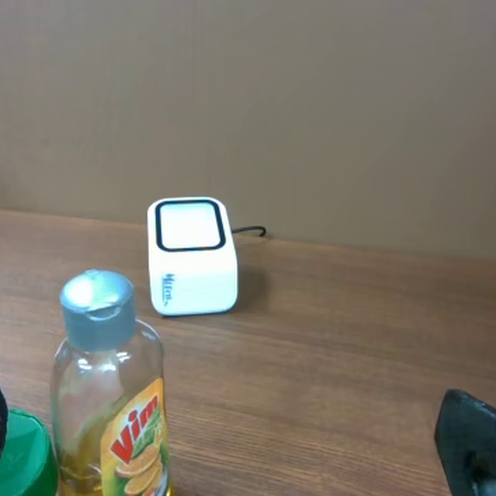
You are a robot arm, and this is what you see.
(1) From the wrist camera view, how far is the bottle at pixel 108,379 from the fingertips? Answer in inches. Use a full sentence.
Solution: The gap from the gripper tips to the bottle at pixel 108,379 is around 4.6 inches.
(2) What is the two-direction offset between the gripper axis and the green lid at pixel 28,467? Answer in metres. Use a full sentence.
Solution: The sideways and vertical offset from the gripper's axis to the green lid at pixel 28,467 is 0.090 metres left and 0.106 metres down.
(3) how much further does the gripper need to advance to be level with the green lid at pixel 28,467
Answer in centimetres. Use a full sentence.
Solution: Ignoring sideways offset, the green lid at pixel 28,467 is ahead of the fingertips along the gripper's axis by 7.1 centimetres.
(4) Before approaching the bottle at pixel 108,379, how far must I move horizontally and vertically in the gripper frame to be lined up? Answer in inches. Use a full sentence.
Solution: The in-plane displacement from the gripper axis to the bottle at pixel 108,379 amounts to 2.0 inches left and 2.6 inches down.
